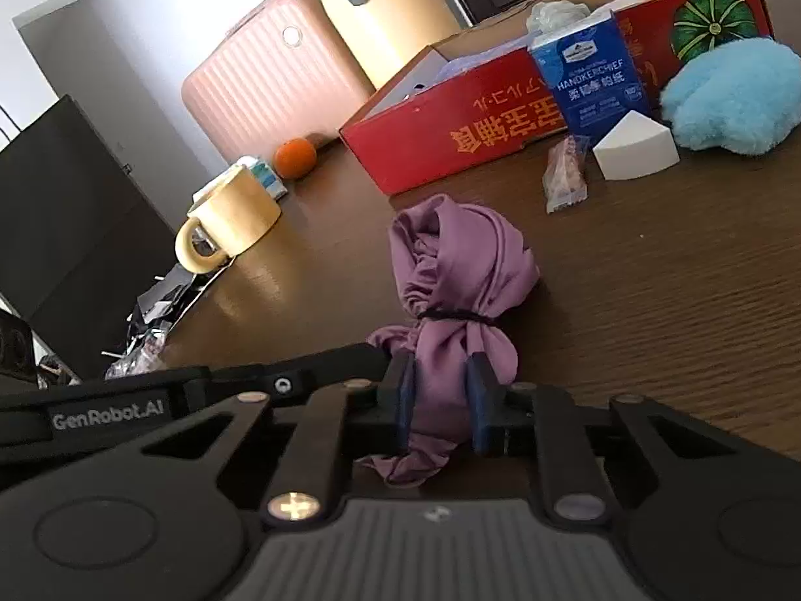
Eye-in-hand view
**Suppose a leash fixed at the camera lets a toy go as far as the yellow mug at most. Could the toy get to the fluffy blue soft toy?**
Yes.

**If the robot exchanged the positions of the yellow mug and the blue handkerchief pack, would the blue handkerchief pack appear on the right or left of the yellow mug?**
Left.

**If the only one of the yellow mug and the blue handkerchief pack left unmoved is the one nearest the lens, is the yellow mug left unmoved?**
No.

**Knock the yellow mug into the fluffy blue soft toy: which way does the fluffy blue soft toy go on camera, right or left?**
Right.

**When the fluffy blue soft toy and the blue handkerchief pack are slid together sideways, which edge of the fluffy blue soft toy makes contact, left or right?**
Left.

